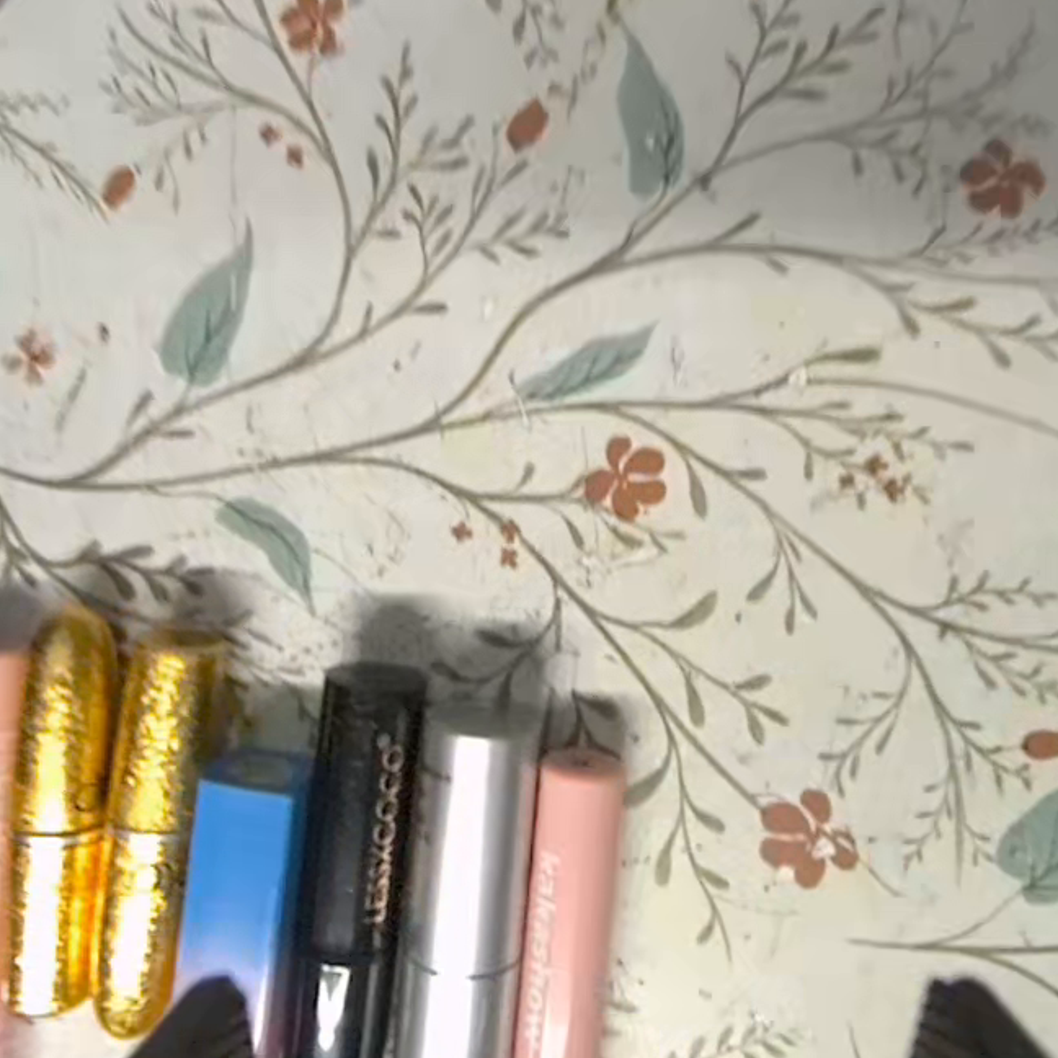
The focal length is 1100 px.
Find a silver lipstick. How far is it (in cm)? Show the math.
Pixel: (477, 748)
Endpoints: (401, 926), (520, 937)
Apparent span = √((520 - 401)² + (937 - 926)²) = 120 px
Physical span ≈ 2.2 cm
Depth = focal length · physical span / apparent span = 1100 · 2.2 / 120 = 20.2 cm
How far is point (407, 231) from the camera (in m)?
0.223
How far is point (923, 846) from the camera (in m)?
0.219
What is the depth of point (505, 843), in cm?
20.6
